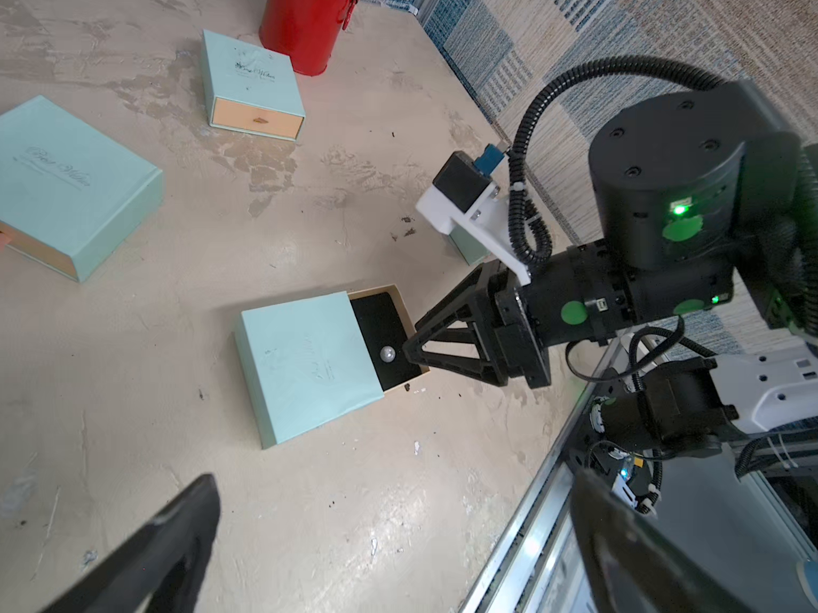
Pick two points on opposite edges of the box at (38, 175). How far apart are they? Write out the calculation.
True size ~ 9.4 cm
Endpoints: (3, 233), (75, 117)
Size in the image = sqrt((75 - 3)**2 + (233 - 117)**2) = 137 px
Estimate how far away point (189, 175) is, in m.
0.32
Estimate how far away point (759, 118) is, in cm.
14.3
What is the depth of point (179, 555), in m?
0.08
